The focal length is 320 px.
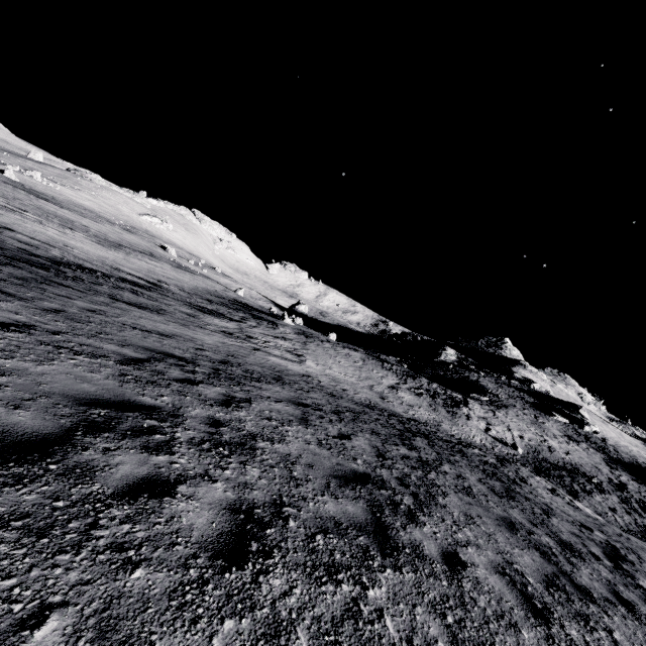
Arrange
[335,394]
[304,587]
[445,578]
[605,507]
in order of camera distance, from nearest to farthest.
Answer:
[304,587]
[445,578]
[335,394]
[605,507]

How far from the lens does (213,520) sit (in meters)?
3.16

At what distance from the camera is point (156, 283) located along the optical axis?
79.2 feet

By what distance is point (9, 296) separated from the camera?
743cm

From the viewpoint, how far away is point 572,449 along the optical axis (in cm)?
2847

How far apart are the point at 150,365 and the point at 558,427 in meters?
44.1

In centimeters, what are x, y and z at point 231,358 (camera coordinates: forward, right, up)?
(1208, -342, -134)

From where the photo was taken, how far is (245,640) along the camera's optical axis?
85.0 inches

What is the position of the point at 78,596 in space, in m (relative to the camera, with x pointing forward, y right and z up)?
(1.97, -1.50, -1.67)

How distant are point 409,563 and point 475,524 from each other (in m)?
3.25

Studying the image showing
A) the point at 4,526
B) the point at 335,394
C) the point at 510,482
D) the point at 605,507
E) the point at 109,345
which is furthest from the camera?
the point at 605,507

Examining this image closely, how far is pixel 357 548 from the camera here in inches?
148

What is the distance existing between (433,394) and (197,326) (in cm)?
2081

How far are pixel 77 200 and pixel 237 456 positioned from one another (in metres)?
80.4

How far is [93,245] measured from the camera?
87.9 feet

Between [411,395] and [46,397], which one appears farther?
[411,395]

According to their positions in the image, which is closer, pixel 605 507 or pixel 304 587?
pixel 304 587

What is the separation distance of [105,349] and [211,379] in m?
2.41

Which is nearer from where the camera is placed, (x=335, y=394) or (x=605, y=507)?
(x=335, y=394)

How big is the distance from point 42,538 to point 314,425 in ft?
20.7

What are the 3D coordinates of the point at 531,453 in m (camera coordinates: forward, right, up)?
(23.19, 14.96, -9.38)

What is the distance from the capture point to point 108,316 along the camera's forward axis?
977 cm

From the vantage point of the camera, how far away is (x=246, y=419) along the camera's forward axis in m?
6.45
